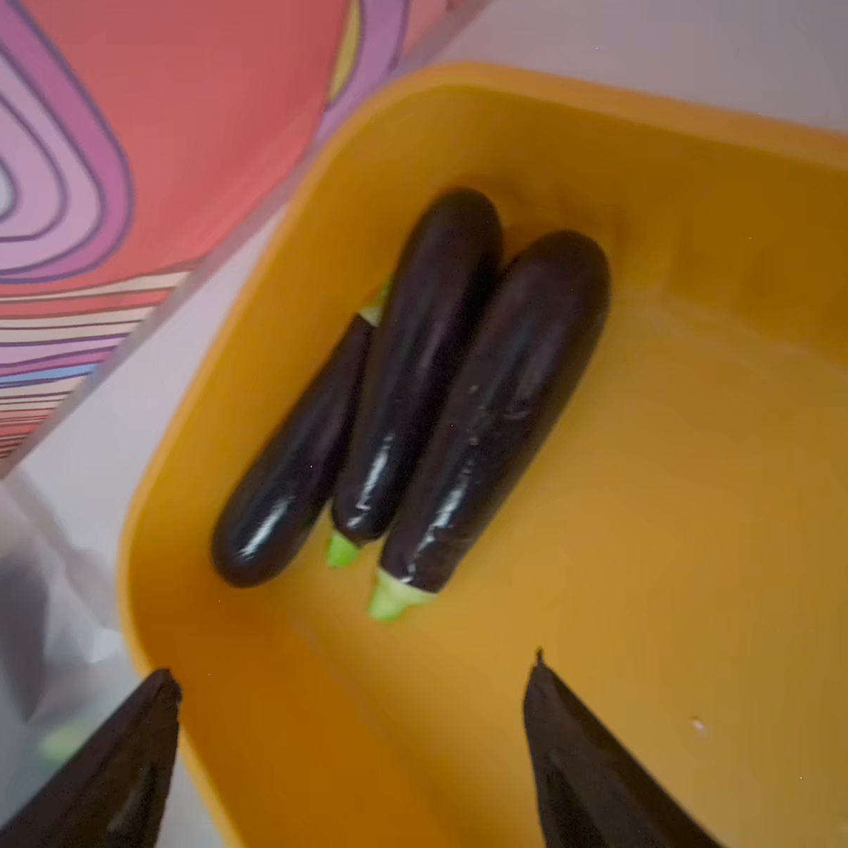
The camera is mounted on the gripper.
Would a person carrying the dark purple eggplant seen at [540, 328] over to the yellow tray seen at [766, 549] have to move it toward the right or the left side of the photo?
right
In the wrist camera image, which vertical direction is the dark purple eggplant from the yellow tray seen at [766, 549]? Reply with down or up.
up
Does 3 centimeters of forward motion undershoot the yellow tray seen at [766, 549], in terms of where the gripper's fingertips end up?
Yes
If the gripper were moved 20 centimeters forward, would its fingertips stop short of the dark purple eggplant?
No
